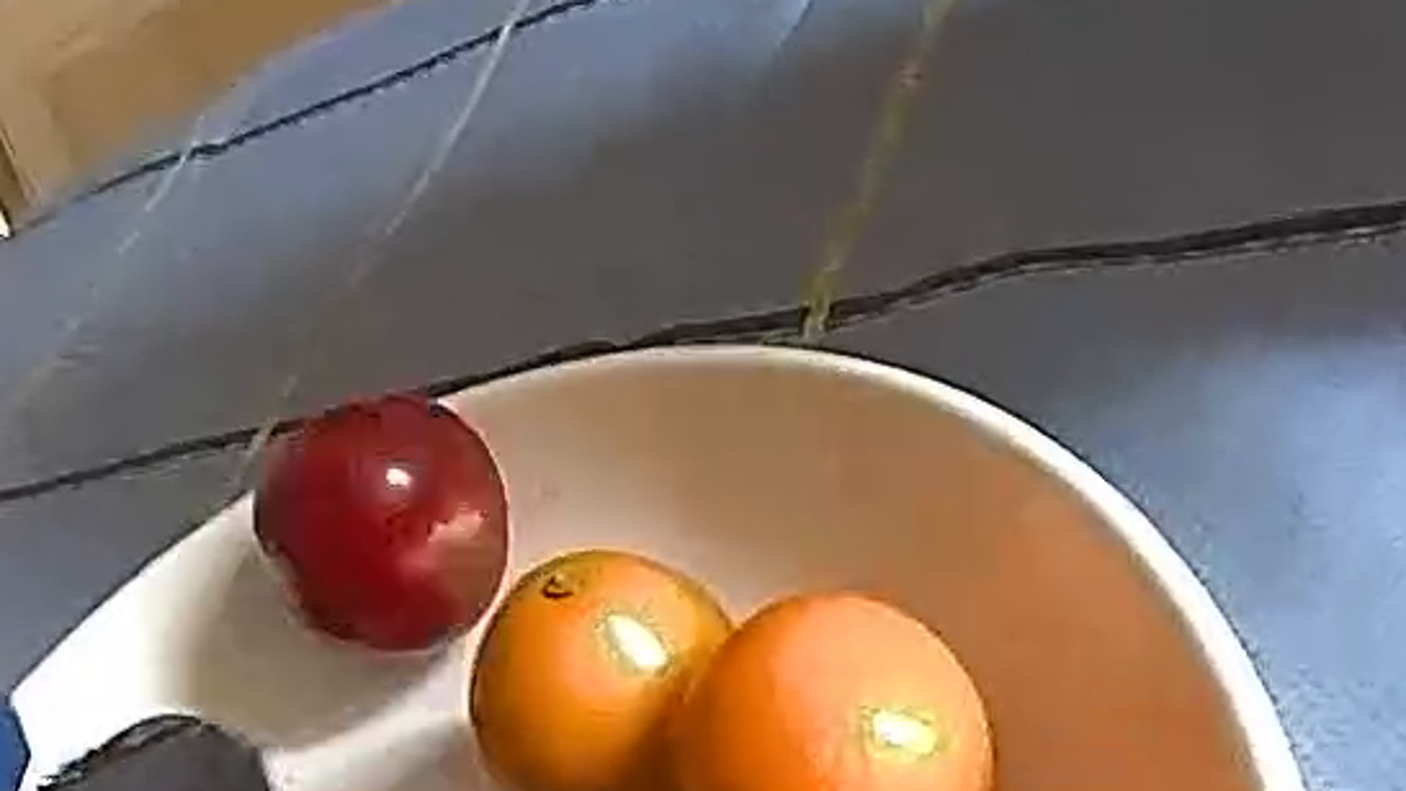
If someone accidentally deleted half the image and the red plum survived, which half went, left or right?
right
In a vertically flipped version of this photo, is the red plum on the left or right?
left
